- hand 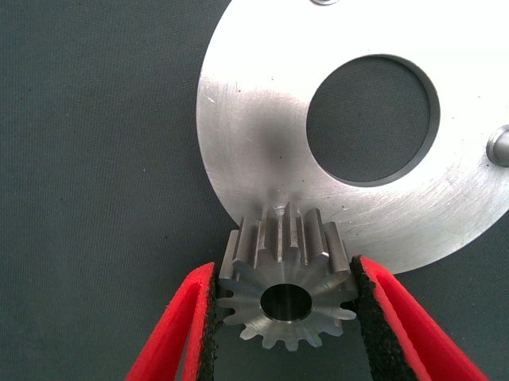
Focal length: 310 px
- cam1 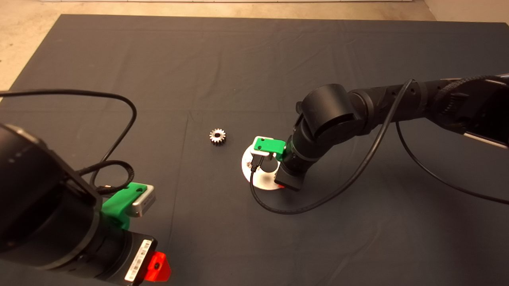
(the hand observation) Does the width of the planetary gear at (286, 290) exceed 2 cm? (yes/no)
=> Yes
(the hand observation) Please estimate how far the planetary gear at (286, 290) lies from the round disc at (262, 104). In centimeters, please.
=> 6.8 cm
